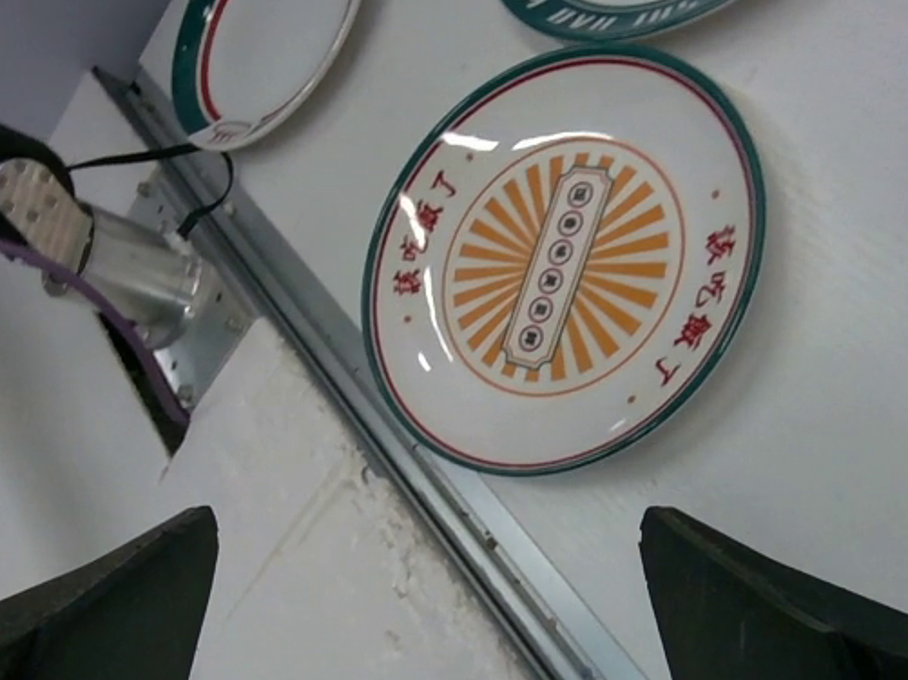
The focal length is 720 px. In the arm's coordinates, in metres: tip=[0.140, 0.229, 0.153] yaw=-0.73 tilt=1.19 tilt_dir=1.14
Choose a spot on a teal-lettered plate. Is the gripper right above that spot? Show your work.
Teal-lettered plate: at (573, 6)
Where the gripper would land: (678, 553)
Gap right in the picture ≈ -0.020 m
Gap up in the picture ≈ 0.261 m
Picture right, in the arm's axes = (cos(yaw), sin(yaw)) = (cos(-0.73), sin(-0.73)) = (0.745, -0.667)
Picture up, in the arm's axes = (-sin(yaw), cos(yaw)) = (0.667, 0.745)
Move = gap right × picture right + gap up × picture up = -0.020 × (0.745, -0.667) + 0.261 × (0.667, 0.745) = (0.159, 0.208) m
Target = tip + move = (0.140, 0.229) + (0.159, 0.208) = (0.299, 0.437) m
Length of the move = √(0.159² + 0.208²) = 0.262 m
Lined up (within 0.02 m)? 0.262 ≥ 0.02, so no
